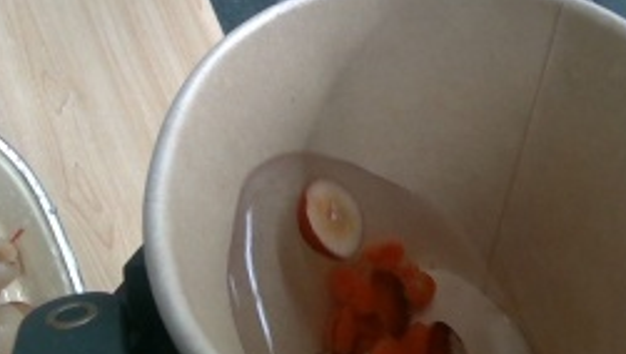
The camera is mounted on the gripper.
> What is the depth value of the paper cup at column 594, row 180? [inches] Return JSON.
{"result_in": 4.0}
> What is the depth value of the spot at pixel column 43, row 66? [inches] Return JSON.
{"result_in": 15.5}
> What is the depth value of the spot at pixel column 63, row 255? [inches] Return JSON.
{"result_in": 8.6}
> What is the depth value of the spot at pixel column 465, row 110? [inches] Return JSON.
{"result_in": 4.9}
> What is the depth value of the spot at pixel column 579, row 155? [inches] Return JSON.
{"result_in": 4.1}
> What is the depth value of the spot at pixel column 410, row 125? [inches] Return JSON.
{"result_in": 5.2}
